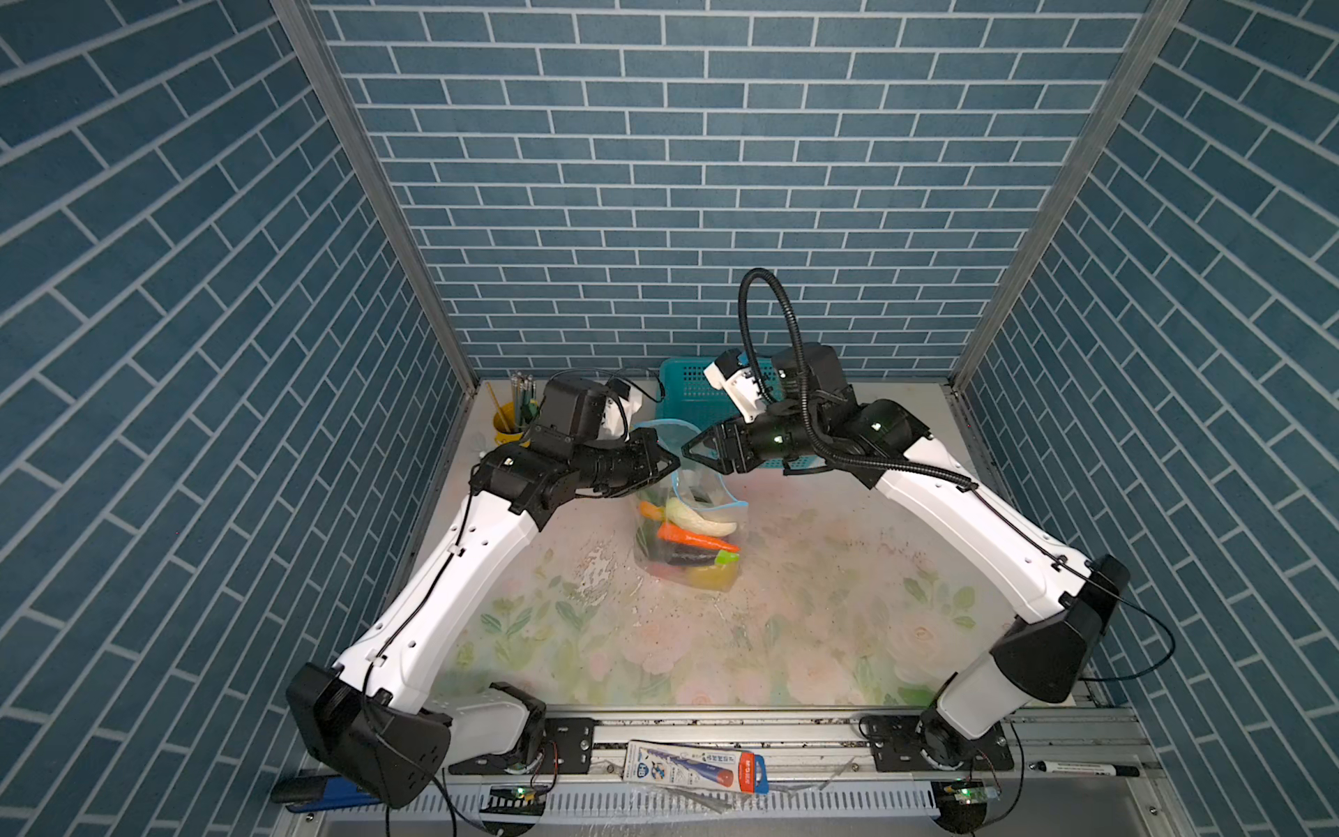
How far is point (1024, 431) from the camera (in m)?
1.04
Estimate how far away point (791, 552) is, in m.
0.96
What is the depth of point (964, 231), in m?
0.98
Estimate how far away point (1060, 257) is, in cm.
93.8
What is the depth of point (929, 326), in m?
1.15
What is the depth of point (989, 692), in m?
0.56
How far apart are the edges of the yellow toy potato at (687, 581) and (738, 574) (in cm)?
8.9
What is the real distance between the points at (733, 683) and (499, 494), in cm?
53.6
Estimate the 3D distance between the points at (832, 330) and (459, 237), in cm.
79.2
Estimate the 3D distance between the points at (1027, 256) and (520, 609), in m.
1.15
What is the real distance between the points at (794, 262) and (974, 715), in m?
0.80
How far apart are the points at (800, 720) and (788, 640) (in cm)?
11.6
